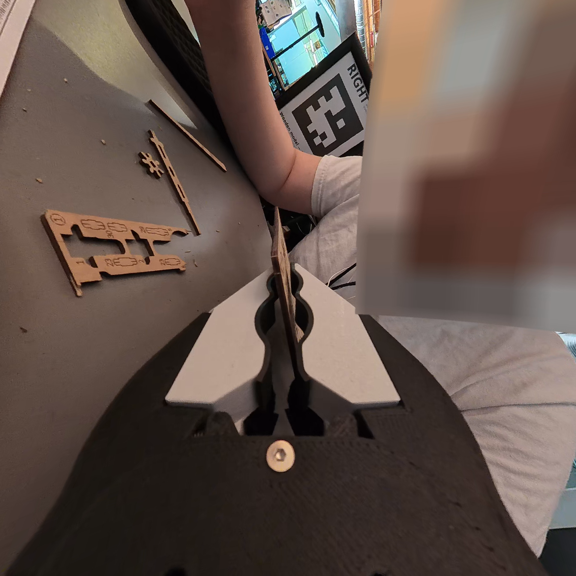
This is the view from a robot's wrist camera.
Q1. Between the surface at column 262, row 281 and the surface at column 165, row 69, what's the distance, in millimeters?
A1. 280 millimeters

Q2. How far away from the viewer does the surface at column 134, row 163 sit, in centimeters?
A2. 15.0 centimeters

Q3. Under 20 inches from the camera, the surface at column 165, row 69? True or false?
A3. True

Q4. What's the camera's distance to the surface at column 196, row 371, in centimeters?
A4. 7.2 centimeters

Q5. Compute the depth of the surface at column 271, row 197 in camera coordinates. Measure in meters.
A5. 0.410 meters

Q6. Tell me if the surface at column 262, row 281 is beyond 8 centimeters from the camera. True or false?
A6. True

